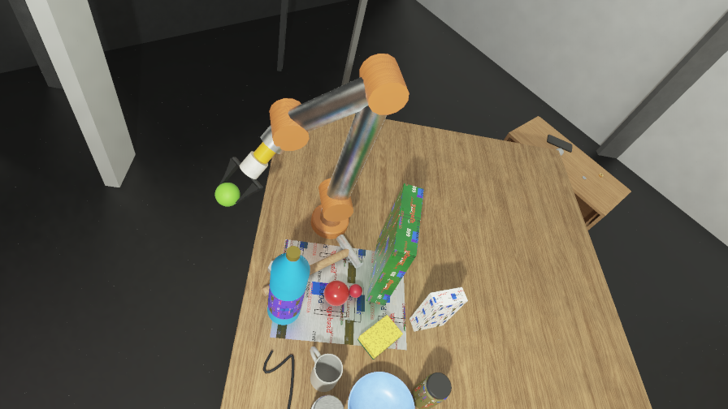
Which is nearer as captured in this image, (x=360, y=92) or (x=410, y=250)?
(x=360, y=92)

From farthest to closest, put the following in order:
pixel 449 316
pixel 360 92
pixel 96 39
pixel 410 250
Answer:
1. pixel 96 39
2. pixel 449 316
3. pixel 410 250
4. pixel 360 92

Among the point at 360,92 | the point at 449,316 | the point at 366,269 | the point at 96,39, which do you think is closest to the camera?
the point at 360,92

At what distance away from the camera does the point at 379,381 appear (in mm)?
1054

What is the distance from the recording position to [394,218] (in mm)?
1089

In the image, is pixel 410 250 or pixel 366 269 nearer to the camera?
pixel 410 250

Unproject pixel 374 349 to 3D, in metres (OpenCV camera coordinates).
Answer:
(0.029, 0.377, 1.092)

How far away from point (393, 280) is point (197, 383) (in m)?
1.244

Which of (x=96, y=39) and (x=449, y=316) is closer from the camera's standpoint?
(x=449, y=316)

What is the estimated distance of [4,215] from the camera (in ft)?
6.832

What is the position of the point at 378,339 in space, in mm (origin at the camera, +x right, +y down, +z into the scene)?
(38, 357, 1110)

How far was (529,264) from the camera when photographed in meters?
1.406

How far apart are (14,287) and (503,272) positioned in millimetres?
2107

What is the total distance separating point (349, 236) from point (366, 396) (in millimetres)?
468

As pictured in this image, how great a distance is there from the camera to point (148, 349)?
1867mm

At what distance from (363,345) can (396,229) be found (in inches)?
13.37

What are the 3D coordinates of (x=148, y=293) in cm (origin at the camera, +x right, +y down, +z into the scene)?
(-103.3, 42.6, 201.1)

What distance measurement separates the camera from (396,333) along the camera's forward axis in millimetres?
1130

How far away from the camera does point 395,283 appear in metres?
1.091

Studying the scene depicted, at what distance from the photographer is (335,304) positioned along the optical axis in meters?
1.136

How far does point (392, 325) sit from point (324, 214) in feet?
1.181

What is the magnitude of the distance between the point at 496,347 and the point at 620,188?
4.847 feet

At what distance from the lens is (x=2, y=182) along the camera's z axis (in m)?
2.183
